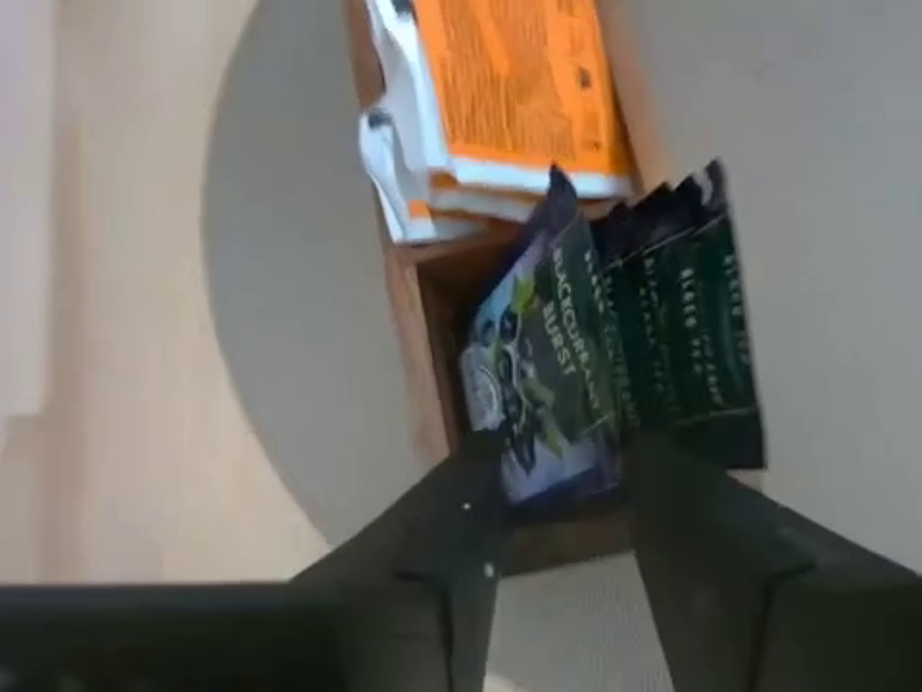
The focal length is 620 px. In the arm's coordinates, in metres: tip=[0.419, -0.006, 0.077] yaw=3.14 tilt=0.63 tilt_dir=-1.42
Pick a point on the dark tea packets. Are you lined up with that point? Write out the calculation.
Dark tea packets: at (594, 337)
Spot straight below the gripper: (573, 462)
Gap right in the picture ≈ 0.005 m
Gap up in the picture ≈ 0.024 m
Picture right, in the arm's axes = (cos(yaw), sin(yaw)) = (cos(3.14), sin(3.14)) = (-1.000, 0.002)
Picture up, in the arm's axes = (-sin(yaw), cos(yaw)) = (-0.002, -1.000)
Move = gap right × picture right + gap up × picture up = 0.005 × (-1.000, 0.002) + 0.024 × (-0.002, -1.000) = (-0.005, -0.024) m
Target = tip + move = (0.419, -0.006) + (-0.005, -0.024) = (0.414, -0.030) m
Distance to move = √((-0.005)² + (-0.024)²) = 0.025 m
Lined up (within 0.02 m)? 0.025 ≥ 0.02, so no
